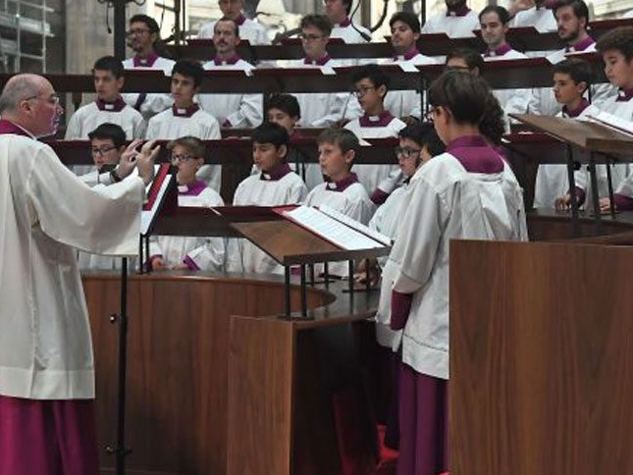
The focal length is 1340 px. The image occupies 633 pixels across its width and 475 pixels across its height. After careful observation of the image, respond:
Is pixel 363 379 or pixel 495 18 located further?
pixel 495 18

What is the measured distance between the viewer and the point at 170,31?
17.9m

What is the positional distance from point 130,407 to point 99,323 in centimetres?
44

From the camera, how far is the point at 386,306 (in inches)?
187

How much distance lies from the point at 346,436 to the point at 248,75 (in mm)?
5462

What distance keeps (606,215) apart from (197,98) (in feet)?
18.8

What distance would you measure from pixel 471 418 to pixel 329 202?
4.16 meters

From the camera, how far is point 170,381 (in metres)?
6.39

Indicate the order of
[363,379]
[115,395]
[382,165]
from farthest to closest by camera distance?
[382,165] > [115,395] > [363,379]

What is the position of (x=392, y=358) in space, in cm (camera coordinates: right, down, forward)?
(31, 50, 550)

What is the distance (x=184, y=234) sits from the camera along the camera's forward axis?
20.7 feet

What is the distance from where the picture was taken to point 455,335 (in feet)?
11.3

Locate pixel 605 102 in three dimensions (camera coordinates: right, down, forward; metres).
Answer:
(1.69, -0.79, 7.89)

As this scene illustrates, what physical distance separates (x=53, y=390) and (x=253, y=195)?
3.34 meters

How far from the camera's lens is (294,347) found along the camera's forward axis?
440 centimetres

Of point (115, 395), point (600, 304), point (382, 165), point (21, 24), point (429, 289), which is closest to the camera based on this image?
point (600, 304)

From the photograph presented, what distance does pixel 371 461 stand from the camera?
5.23 meters

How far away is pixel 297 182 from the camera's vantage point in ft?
26.5

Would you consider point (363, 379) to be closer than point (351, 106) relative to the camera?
Yes

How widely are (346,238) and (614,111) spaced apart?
3143mm

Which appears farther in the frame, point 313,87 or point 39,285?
point 313,87

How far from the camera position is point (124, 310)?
18.4 ft

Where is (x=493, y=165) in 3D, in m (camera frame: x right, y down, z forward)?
(0.58, -0.24, 4.42)
